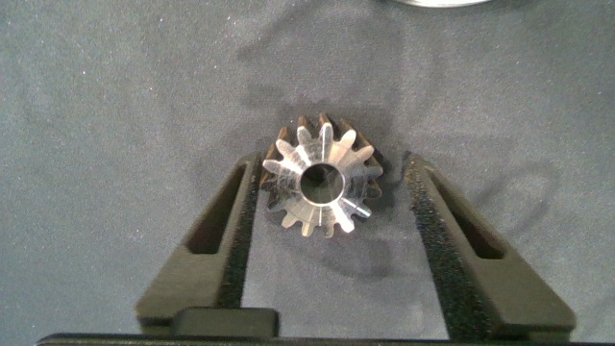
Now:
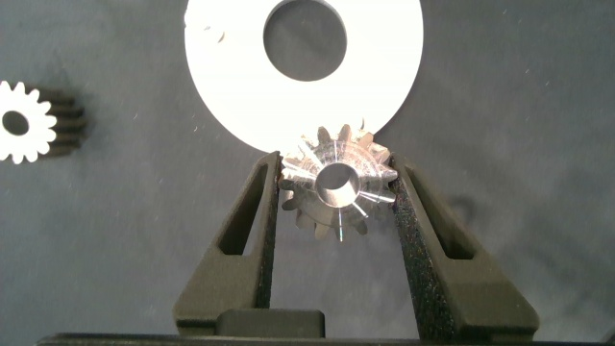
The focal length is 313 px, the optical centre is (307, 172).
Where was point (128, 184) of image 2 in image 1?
[102, 22]
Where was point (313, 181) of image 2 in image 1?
moved
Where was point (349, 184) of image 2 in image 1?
moved
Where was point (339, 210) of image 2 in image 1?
moved
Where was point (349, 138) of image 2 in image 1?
moved
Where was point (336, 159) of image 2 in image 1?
moved
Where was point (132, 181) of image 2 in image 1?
[109, 17]
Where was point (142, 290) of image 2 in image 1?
[124, 206]
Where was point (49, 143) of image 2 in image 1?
out of view
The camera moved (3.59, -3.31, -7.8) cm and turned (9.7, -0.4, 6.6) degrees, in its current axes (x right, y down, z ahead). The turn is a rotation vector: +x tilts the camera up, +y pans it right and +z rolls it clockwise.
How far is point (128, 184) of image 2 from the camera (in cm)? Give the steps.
Same point in image 1: (102, 22)
Lens distortion: small
Without the rotation = (102, 22) rotated by (-9.7, 0.4, -6.6) degrees = (105, 105)
Disparity in y = 105 - 184 = -79 px
Pixels from centre = 105 - 172 = -67 px
Depth = (focal length × move down - pixels from centre × move ahead) / disparity = (313 × (-3.31) - (-67) × (-7.8)) / (-79) = (-1036.03 - 522.6) / (-79) = -1558.63 / (-79) = 19.7 cm
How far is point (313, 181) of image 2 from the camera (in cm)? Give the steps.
Same point in image 1: it moved, so can't triangulate
Depth ≈ 10.6 cm
